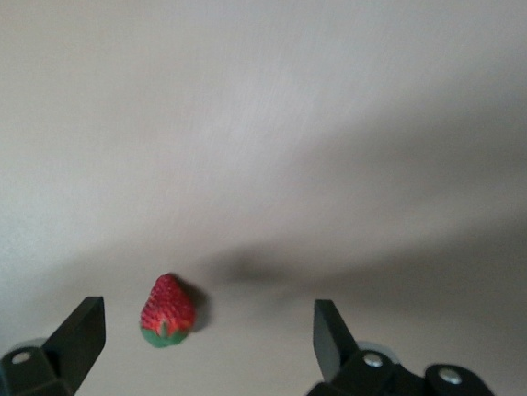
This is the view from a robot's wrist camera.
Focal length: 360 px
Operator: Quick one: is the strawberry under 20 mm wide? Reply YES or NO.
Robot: NO.
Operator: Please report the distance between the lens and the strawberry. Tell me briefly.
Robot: Roughly 213 mm from the viewpoint.
